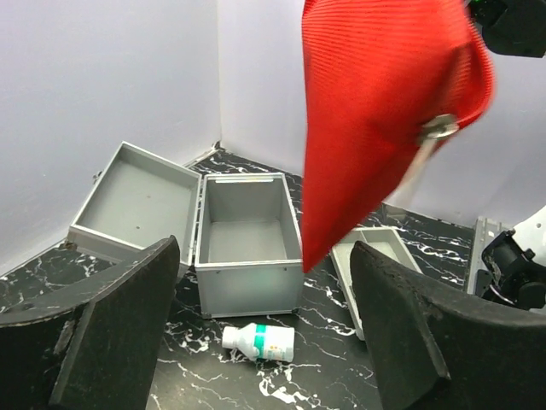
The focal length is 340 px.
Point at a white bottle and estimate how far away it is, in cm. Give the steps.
Position in the image: (258, 341)
Edges: (222, 339), (292, 344)
Span in the image = sqrt((292 - 222)**2 + (344 - 339)**2) = 70 px
Actual span ~ 9.8 cm
Depth = focal length * actual span / span in the image = 340 * 9.8 / 70 = 47.6 cm
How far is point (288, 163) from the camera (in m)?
0.966
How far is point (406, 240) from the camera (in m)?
0.699
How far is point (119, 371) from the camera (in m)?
0.092
